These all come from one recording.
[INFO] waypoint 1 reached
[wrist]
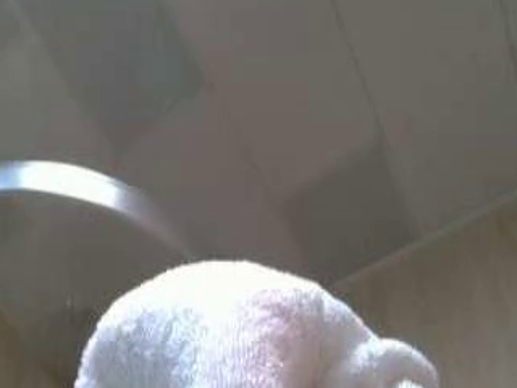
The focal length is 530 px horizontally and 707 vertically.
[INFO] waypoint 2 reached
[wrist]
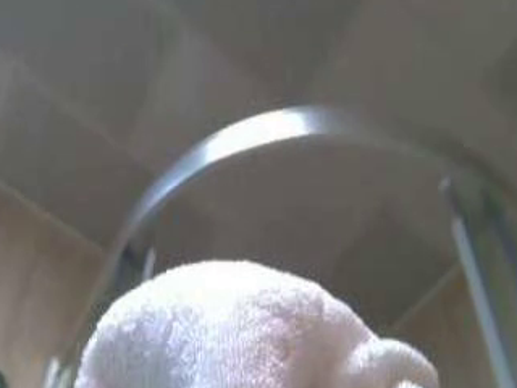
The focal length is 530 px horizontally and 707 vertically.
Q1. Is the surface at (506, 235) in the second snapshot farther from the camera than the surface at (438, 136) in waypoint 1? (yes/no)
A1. No.

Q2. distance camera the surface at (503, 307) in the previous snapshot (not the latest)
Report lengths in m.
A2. Roughly 1.28 meters.

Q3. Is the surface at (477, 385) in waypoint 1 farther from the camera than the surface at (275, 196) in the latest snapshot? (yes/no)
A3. No.

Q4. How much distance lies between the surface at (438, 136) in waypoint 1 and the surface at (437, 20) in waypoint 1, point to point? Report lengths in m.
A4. Roughly 0.22 meters.

